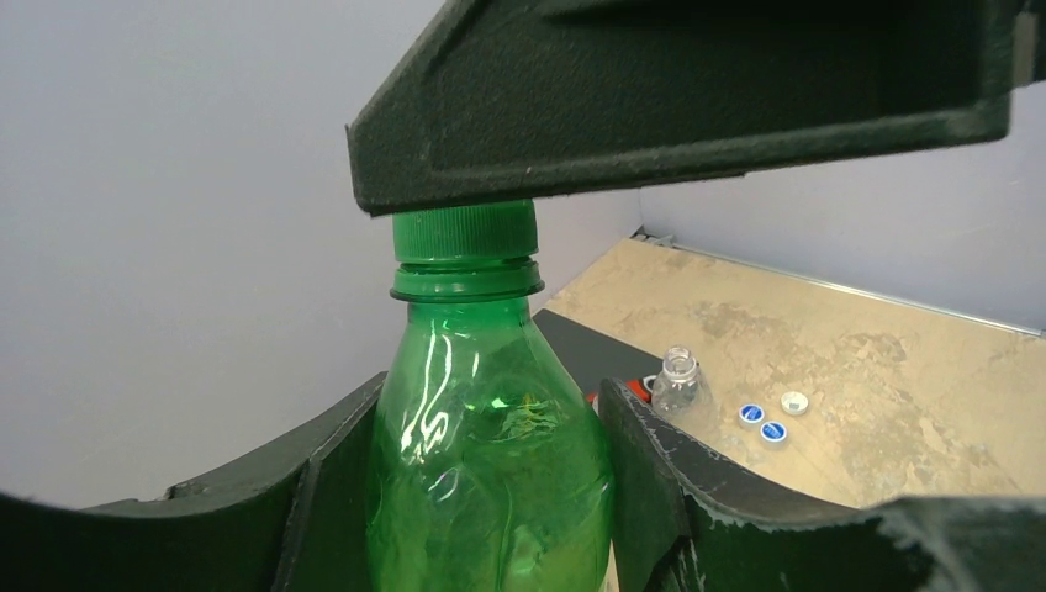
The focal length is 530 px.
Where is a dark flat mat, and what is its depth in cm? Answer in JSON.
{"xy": [592, 352], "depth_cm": 78.4}
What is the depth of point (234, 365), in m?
0.64
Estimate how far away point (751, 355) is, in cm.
75.9
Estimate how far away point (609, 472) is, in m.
0.12
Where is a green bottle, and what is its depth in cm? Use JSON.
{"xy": [481, 493], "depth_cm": 9.6}
